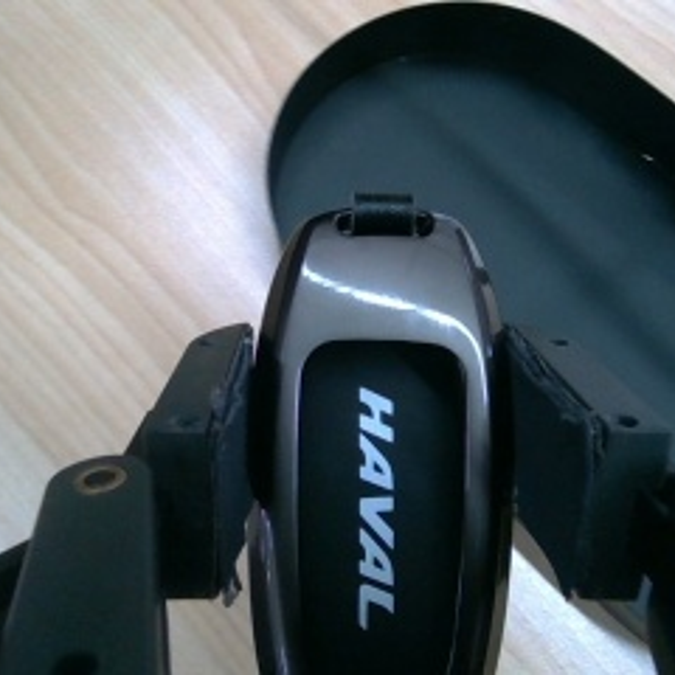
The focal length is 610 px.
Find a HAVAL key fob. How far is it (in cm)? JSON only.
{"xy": [381, 518], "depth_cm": 8.7}
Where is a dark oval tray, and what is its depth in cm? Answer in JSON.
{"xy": [465, 108], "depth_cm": 26.8}
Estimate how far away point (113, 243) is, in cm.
25.2
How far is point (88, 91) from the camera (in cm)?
27.2
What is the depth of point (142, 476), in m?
0.068
